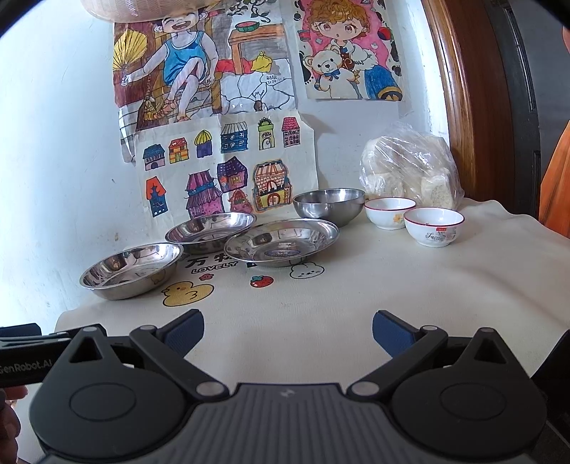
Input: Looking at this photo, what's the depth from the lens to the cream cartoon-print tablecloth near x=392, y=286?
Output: Roughly 25.4cm.
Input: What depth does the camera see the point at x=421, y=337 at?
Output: The point at x=421, y=337 sits about 8.1cm away.
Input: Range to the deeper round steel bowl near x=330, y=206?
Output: It's about 39.8cm away.
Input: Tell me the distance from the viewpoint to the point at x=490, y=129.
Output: Depth: 46.2cm.
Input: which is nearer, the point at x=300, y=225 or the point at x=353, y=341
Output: the point at x=353, y=341
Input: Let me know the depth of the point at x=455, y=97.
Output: 45.5cm.
